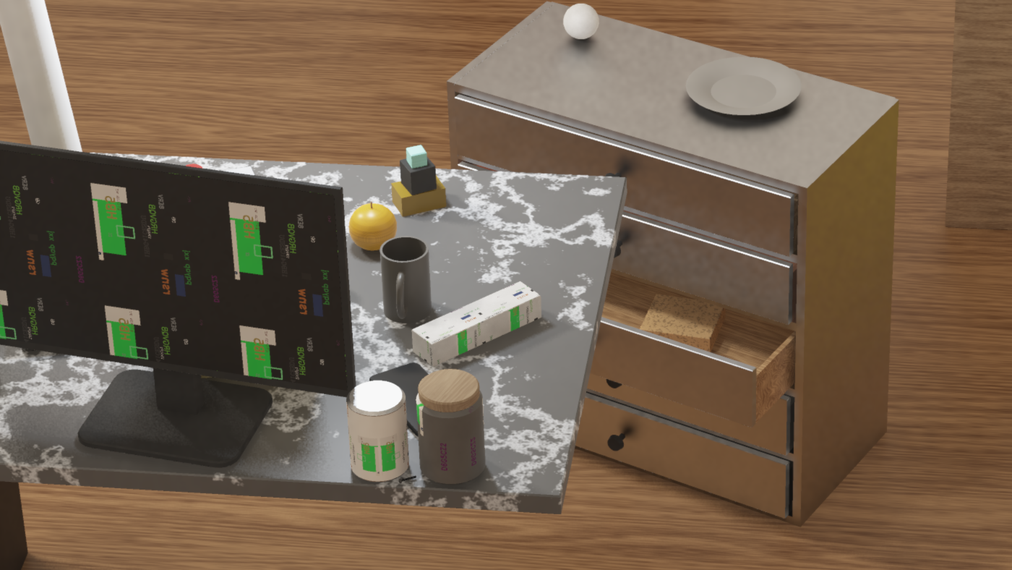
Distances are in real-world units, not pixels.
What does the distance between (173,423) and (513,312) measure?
0.487 m

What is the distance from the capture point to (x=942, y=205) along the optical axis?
6.252m

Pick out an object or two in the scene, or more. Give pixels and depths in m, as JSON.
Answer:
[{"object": "jar", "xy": [450, 427], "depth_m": 4.265}]

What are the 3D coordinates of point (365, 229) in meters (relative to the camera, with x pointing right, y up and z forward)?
(-0.194, 0.076, 4.742)

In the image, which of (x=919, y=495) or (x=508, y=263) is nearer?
(x=508, y=263)

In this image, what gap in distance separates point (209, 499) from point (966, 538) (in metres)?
1.217

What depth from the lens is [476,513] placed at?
5.527m

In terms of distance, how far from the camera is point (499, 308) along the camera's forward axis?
180.49 inches

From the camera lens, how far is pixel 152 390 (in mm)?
4498

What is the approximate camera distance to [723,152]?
521.3 centimetres

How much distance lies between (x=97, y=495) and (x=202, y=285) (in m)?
1.358

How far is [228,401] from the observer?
4.472 m

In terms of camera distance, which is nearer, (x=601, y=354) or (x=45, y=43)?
(x=45, y=43)

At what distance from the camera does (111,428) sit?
442.9 centimetres

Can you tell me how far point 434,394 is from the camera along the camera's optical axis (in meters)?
4.266

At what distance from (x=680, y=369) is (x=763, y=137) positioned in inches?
14.79

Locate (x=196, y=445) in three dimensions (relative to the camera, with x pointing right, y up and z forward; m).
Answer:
(-0.395, -0.204, 4.393)

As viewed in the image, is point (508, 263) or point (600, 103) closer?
point (508, 263)
